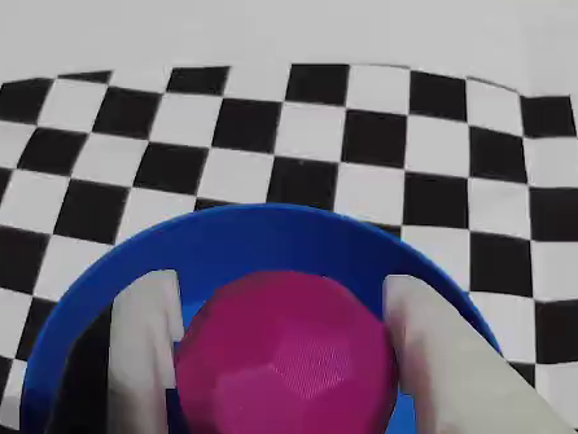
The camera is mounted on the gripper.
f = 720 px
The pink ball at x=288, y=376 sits 10 centimeters from the camera.
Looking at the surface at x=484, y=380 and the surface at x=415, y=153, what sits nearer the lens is the surface at x=484, y=380.
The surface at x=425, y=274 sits 15 centimeters from the camera.
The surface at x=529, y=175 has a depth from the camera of 22 centimeters.
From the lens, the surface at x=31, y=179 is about 21 centimeters away.
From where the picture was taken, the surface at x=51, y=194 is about 21 centimeters away.
